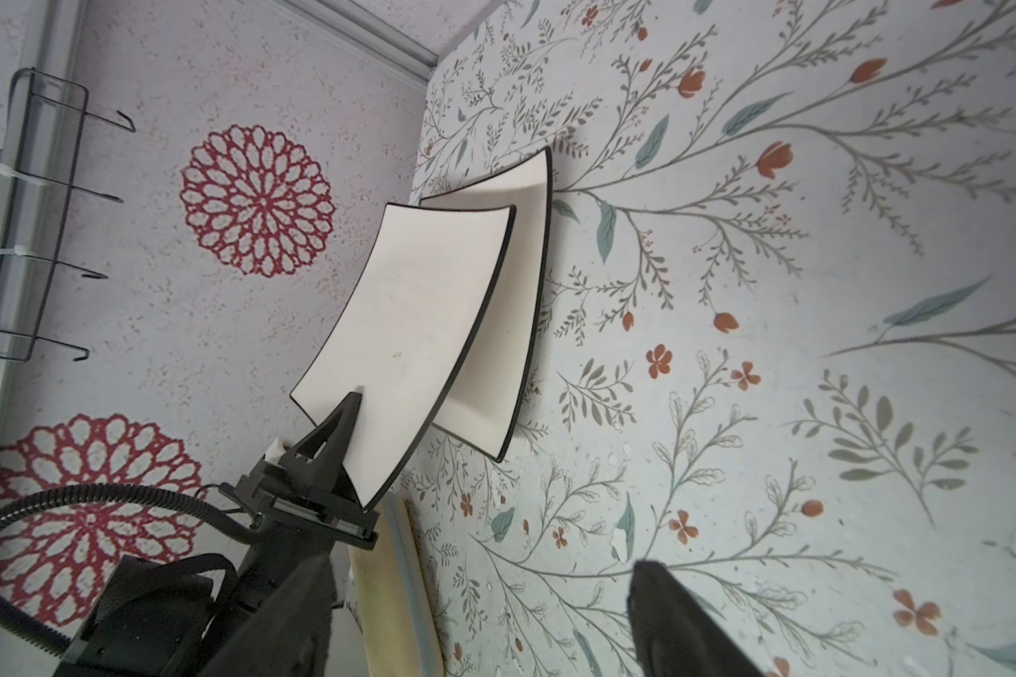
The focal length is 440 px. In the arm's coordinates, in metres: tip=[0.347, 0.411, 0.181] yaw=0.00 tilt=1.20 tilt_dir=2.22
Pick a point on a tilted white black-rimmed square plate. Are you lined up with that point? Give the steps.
Tilted white black-rimmed square plate: pixel (416, 323)
Spot straight below the gripper: (803, 552)
Error right in the image ≈ -0.215 m
Error up in the image ≈ 0.154 m
Image right, in the arm's axes = (cos(yaw), sin(yaw)) = (cos(0.00), sin(0.00)) = (1.000, 0.000)
Image up, in the arm's axes = (-sin(yaw), cos(yaw)) = (0.000, 1.000)
Move = error right · image right + error up · image up = -0.215 · (1.000, 0.000) + 0.154 · (0.000, 1.000) = (-0.215, 0.154) m
Target = tip + move = (0.347, 0.411) + (-0.215, 0.154) = (0.132, 0.565) m
Distance to move = √((-0.215)² + 0.154²) = 0.264 m
Lined up (within 0.02 m)? 0.264 ≥ 0.02, so no
